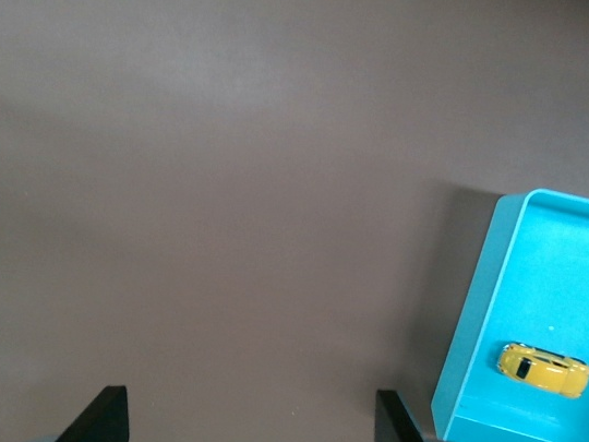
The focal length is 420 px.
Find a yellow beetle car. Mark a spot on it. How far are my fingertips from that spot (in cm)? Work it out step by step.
Where the fingertips would meet: pixel (255, 398), depth: about 16.4 cm
Yellow beetle car: pixel (555, 373), depth: about 50.3 cm
Ahead = object depth - fingertip depth = 50.3 - 16.4 = 33.9 cm
Right of the fingertips: about 33.9 cm
Down from the fingertips: about 9.5 cm
Straight-line distance = sqrt(ahead^2 + right^2 + down^2) = sqrt(33.9^2 + 33.9^2 + 9.5^2) = 48.9 cm
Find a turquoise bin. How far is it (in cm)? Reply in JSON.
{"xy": [550, 282], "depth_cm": 52.8}
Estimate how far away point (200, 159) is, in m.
0.570
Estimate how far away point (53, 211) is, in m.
0.612
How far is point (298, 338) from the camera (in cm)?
58.7
